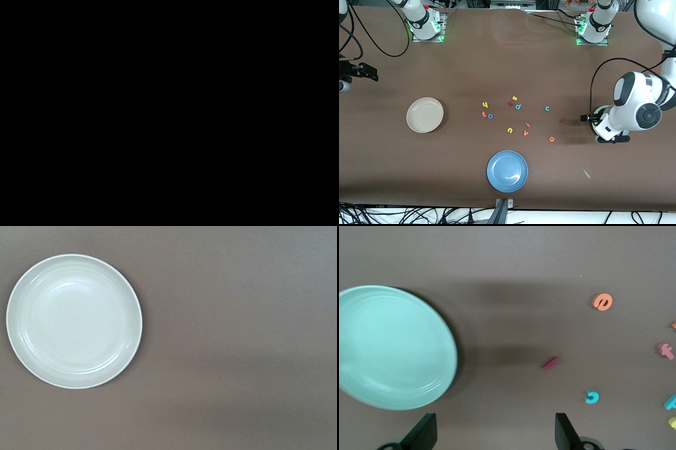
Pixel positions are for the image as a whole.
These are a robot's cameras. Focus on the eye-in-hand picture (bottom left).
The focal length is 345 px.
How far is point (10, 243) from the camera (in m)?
0.499
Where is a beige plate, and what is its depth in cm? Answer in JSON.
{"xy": [74, 321], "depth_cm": 52.4}
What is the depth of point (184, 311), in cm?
52.2
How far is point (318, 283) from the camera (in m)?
0.509
